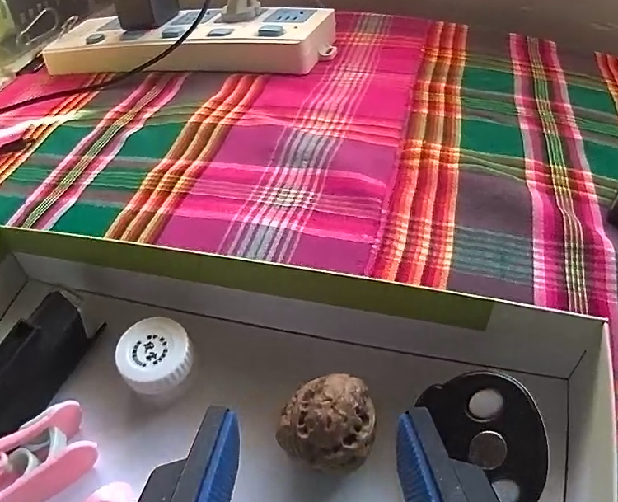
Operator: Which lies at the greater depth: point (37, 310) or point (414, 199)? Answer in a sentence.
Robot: The more distant is point (414, 199).
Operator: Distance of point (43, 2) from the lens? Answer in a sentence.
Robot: It's about 47.4cm away.
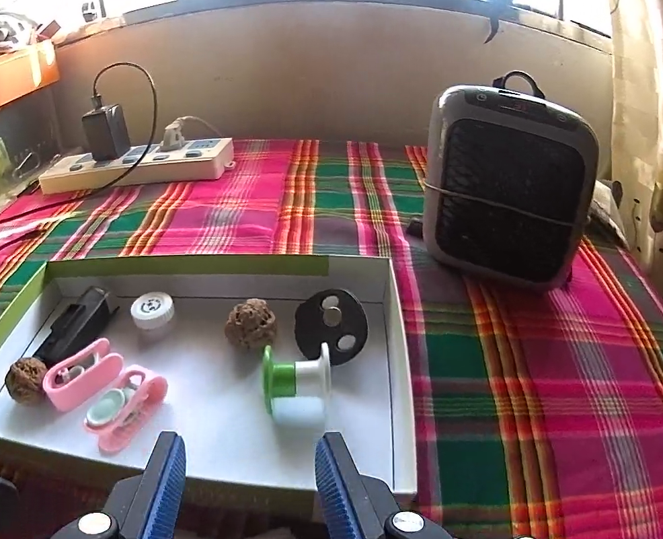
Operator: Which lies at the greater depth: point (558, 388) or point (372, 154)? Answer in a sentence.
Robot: The more distant is point (372, 154).
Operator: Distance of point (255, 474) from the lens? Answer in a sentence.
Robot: It's about 16.5cm away.
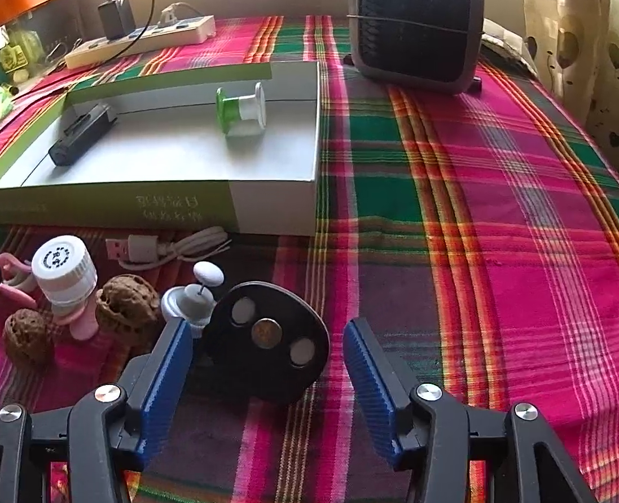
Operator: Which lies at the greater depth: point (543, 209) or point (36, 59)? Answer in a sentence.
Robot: The more distant is point (36, 59).
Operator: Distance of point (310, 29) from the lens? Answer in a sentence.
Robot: It's about 41.6cm away.
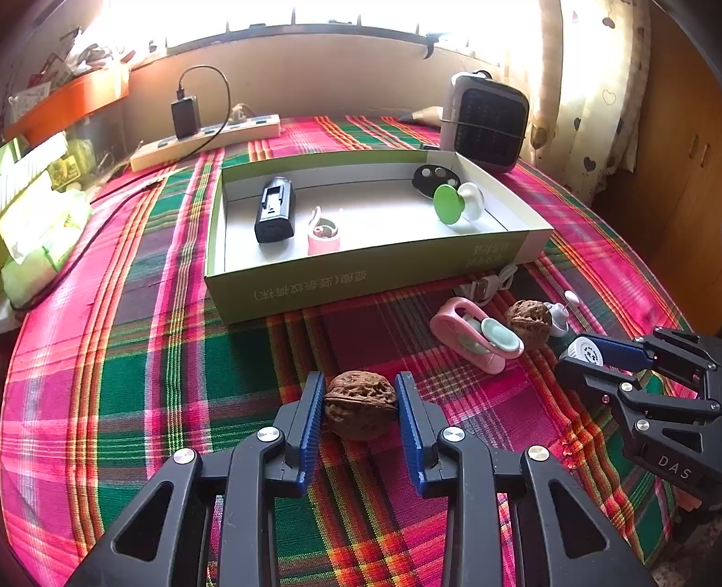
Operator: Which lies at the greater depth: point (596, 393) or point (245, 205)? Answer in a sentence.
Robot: The more distant is point (245, 205).
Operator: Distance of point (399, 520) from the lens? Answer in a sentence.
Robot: It's about 8.5cm away.
